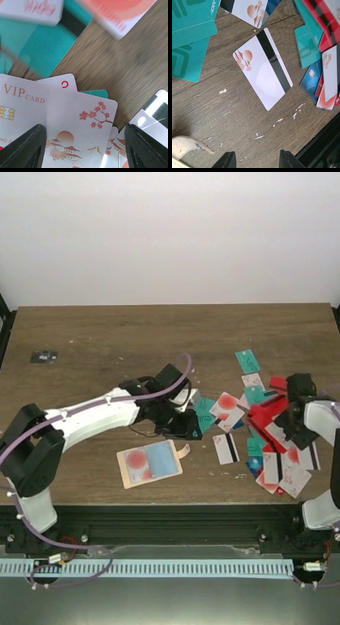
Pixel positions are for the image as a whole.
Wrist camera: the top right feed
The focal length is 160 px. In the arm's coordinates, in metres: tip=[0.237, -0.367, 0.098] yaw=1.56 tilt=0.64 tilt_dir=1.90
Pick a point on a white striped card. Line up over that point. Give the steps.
White striped card: at (262, 69)
Where the gripper would land: (207, 119)
Gap right in the image ≈ 0.068 m
Gap up in the image ≈ 0.048 m
Image right, in the arm's axes = (cos(yaw), sin(yaw)) = (cos(1.56), sin(1.56)) = (0.011, 1.000)
Image up, in the arm's axes = (-sin(yaw), cos(yaw)) = (-1.000, 0.011)
Move = gap right × image right + gap up × image up = 0.068 × (0.011, 1.000) + 0.048 × (-1.000, 0.011) = (-0.047, 0.069) m
Target = tip + move = (0.237, -0.367) + (-0.047, 0.069) = (0.190, -0.298) m
Distance to move = √((-0.047)² + 0.069²) = 0.083 m
Lined up before the move (within 0.02 m)? 0.083 ≥ 0.02, so no
